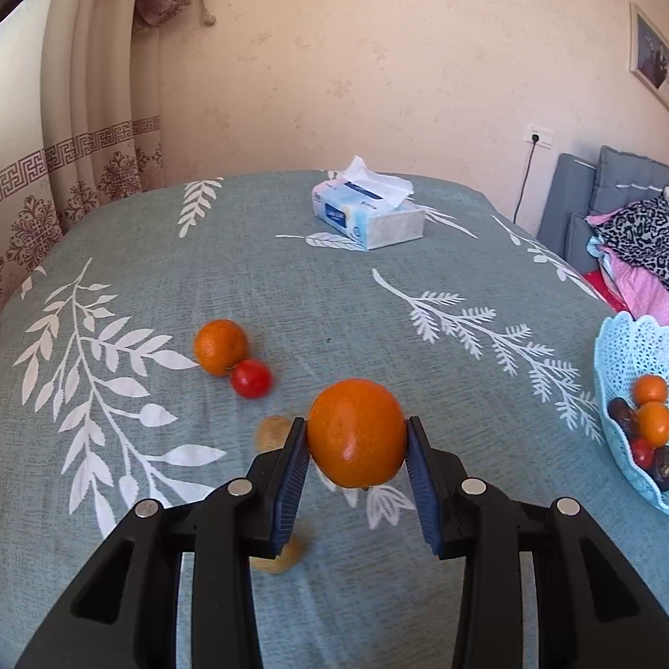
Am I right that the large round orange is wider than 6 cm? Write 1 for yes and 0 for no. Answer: 0
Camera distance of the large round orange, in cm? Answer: 10.2
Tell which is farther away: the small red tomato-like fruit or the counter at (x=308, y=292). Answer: counter
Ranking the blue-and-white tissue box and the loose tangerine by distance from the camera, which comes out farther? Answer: blue-and-white tissue box
